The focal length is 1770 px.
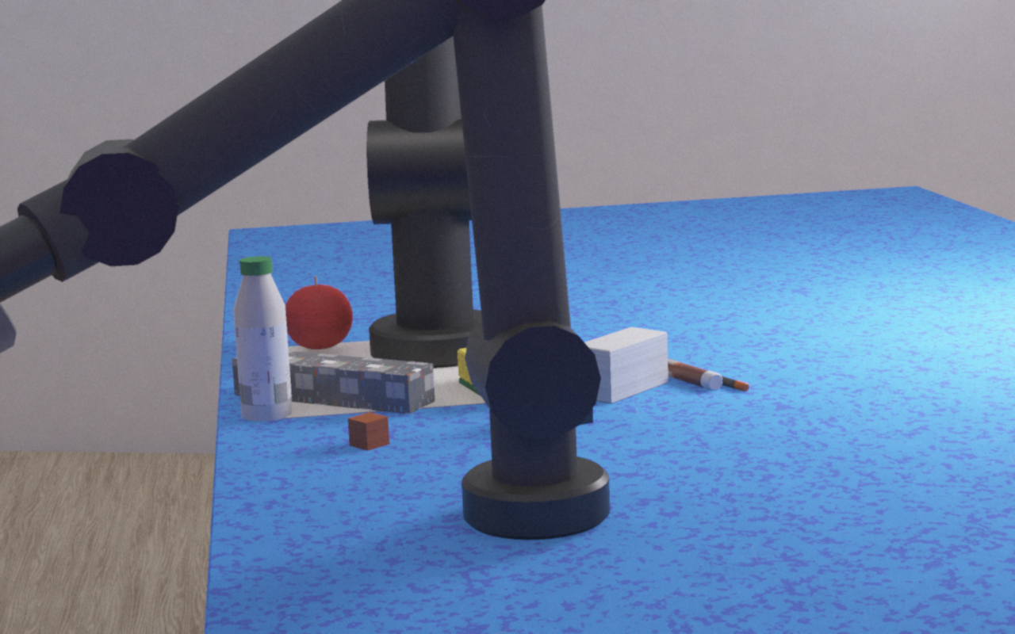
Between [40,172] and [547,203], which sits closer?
[547,203]

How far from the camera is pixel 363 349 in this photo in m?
1.922

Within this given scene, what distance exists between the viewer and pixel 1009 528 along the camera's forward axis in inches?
50.78

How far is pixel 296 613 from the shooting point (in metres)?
1.183

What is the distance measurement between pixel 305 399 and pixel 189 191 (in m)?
0.432

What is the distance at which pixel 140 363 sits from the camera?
455.2 centimetres

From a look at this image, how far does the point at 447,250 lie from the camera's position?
183.1cm

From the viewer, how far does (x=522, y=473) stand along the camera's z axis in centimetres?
131.8

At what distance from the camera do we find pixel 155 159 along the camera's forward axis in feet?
4.289

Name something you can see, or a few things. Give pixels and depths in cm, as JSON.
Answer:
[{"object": "block", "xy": [368, 431], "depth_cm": 154.7}, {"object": "bottle", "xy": [262, 344], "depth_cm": 163.9}]

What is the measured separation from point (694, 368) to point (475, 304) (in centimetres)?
47.5

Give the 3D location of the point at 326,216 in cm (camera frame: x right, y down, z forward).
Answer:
(-44.9, -24.8, 437.4)

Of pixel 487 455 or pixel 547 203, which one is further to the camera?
pixel 487 455

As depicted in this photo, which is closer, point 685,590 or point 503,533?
point 685,590

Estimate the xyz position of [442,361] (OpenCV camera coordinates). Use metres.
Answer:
(-0.067, 0.046, 1.823)

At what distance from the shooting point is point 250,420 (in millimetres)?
1658

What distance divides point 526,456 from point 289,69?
0.333 m

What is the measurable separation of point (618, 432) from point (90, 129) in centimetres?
313.6
